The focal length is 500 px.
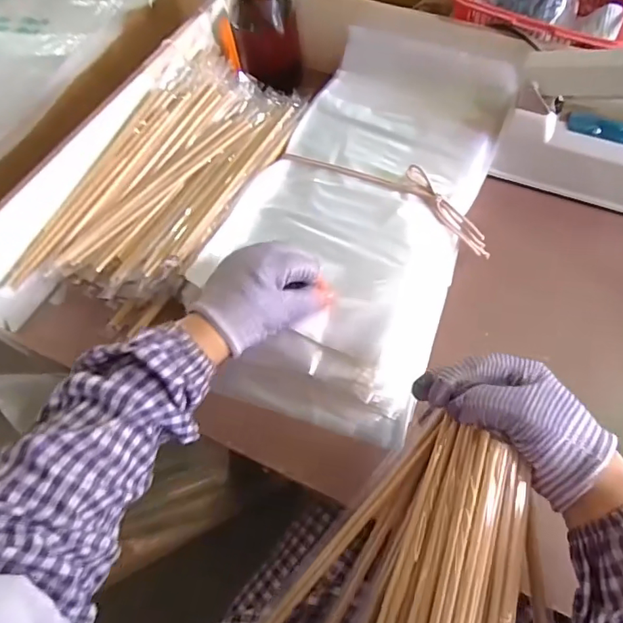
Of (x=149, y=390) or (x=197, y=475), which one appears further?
(x=197, y=475)

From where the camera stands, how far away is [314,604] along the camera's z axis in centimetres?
41.5

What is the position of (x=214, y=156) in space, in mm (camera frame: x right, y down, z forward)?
(-102, -165, 533)

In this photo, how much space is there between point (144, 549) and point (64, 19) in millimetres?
759

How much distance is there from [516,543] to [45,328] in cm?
48.7

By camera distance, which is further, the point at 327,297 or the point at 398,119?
the point at 398,119

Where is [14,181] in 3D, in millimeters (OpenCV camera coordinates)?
(-273, -120, 479)

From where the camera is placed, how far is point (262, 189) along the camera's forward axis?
0.528 m

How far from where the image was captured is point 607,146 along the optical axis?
48.3cm

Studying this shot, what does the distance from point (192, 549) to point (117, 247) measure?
1.858 ft

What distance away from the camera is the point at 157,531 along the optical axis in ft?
2.758

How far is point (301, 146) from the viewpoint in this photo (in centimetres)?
55.2

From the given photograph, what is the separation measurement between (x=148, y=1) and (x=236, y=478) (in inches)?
27.57

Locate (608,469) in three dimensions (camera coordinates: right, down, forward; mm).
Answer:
(174, 93, 279)

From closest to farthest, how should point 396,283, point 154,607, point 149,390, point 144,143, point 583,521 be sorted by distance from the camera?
1. point 583,521
2. point 149,390
3. point 396,283
4. point 144,143
5. point 154,607

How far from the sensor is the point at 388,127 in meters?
0.561

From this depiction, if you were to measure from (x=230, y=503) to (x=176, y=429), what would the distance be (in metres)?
0.528

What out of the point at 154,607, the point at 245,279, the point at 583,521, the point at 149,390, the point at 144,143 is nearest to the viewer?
the point at 583,521

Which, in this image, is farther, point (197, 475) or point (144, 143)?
point (197, 475)

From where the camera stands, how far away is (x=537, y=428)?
289 millimetres

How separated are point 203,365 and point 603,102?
1.542ft

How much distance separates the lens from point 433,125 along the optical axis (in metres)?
0.557

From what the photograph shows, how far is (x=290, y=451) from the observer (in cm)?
44.4
